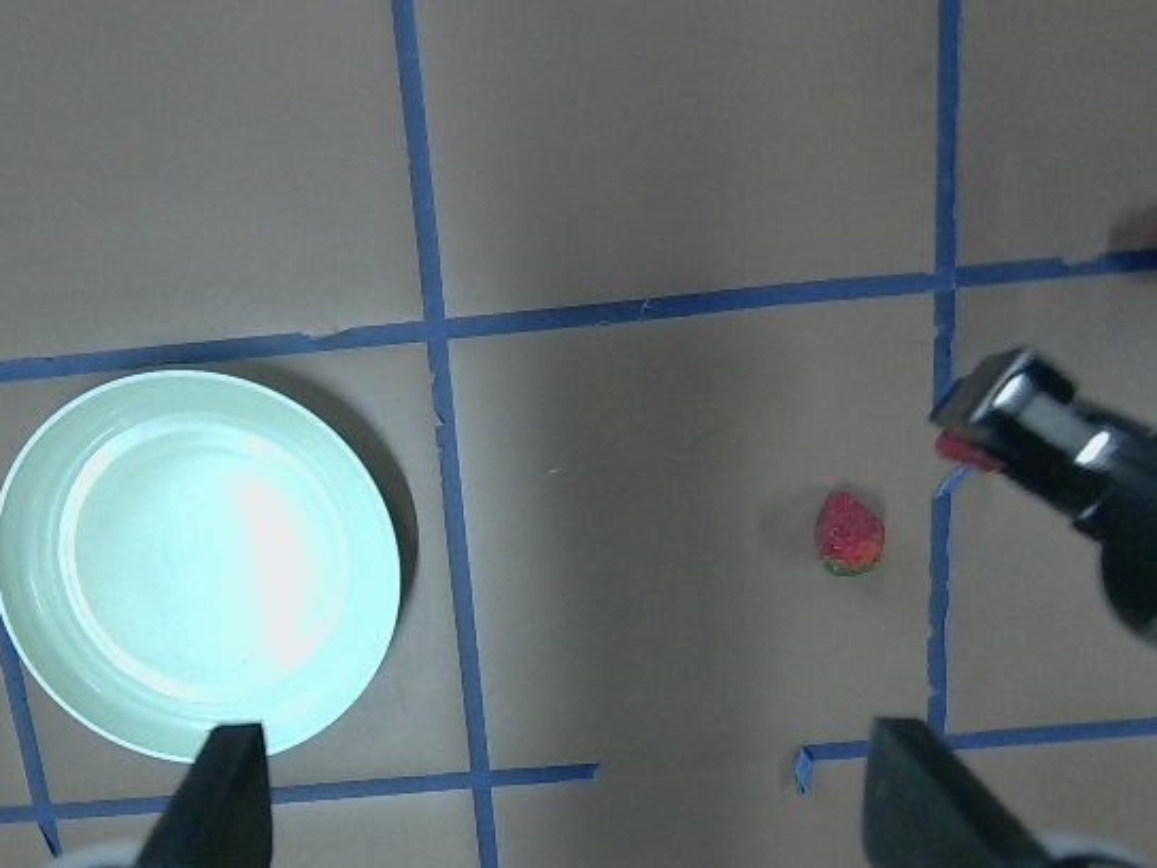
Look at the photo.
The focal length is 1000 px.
the strawberry seen at (847, 526) z-depth	46.7 cm.
true width of the strawberry seen at (847, 526)	3.3 cm.
direct distance the plate seen at (194, 558)–the strawberry seen at (847, 526)	31.6 cm.
